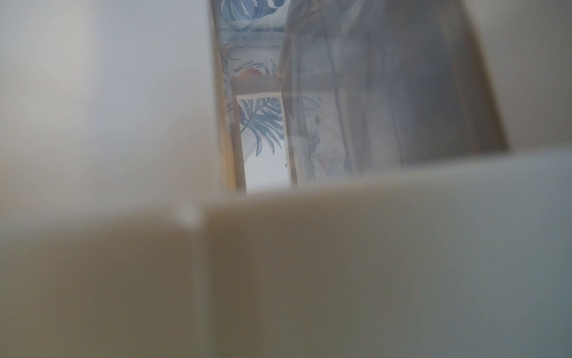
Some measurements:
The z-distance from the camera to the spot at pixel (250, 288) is 0.040 m.
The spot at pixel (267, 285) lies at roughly 0.041 m from the camera.
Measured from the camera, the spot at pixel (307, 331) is 0.053 m away.
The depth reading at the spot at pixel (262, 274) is 0.040 m.
